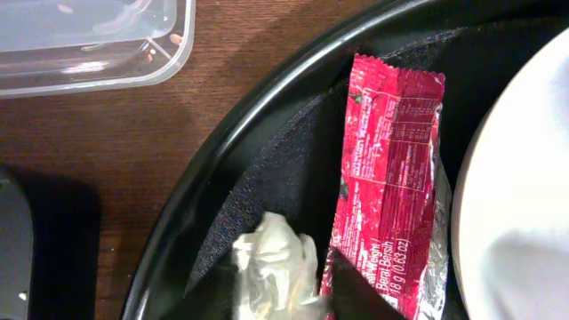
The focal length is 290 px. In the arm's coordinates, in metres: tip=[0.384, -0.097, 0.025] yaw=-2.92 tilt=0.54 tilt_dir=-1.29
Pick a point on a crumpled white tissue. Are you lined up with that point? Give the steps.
Crumpled white tissue: at (271, 259)
Spot straight below the gripper: (282, 262)
Gap right in the picture ≈ -0.004 m
Gap up in the picture ≈ 0.000 m
Picture right, in the arm's axes = (cos(yaw), sin(yaw)) = (cos(-2.92), sin(-2.92)) = (-0.976, -0.220)
Picture up, in the arm's axes = (-sin(yaw), cos(yaw)) = (0.220, -0.976)
Move = gap right × picture right + gap up × picture up = -0.004 × (-0.976, -0.220) + 0.000 × (0.220, -0.976) = (0.004, 0.001) m
Target = tip + move = (0.384, -0.097) + (0.004, 0.001) = (0.388, -0.096) m
Length of the move = √(0.004² + 0.001²) = 0.004 m
Lined up (within 0.02 m)? 0.004 < 0.02, so yes
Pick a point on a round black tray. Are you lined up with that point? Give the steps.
Round black tray: at (191, 209)
Spot straight below the gripper: (282, 262)
Gap right in the picture ≈ -0.037 m
Gap up in the picture ≈ 0.014 m
Picture right, in the arm's axes = (cos(yaw), sin(yaw)) = (cos(-2.92), sin(-2.92)) = (-0.976, -0.220)
Picture up, in the arm's axes = (-sin(yaw), cos(yaw)) = (0.220, -0.976)
Move = gap right × picture right + gap up × picture up = -0.037 × (-0.976, -0.220) + 0.014 × (0.220, -0.976) = (0.039, -0.006) m
Target = tip + move = (0.384, -0.097) + (0.039, -0.006) = (0.423, -0.103) m
Length of the move = √(0.039² + (-0.006)²) = 0.039 m
Lined up (within 0.02 m)? 0.039 ≥ 0.02, so no
